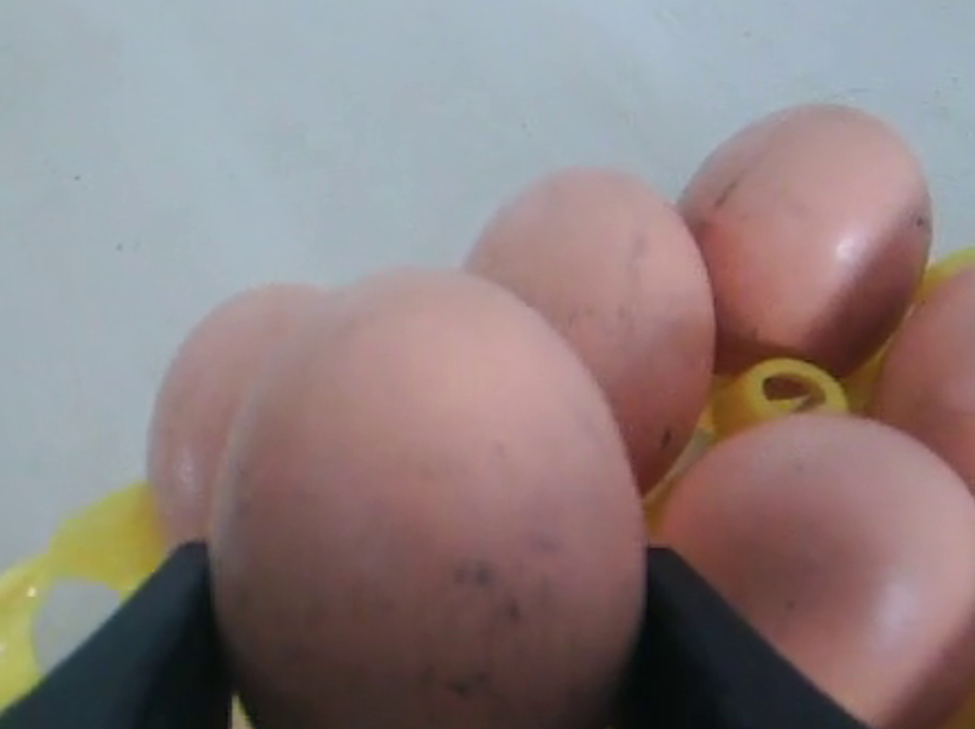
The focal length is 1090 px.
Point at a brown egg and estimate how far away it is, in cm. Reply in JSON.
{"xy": [430, 542], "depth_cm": 9.0}
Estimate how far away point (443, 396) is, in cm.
9.4
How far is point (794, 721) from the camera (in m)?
0.083
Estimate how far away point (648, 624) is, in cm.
10.4
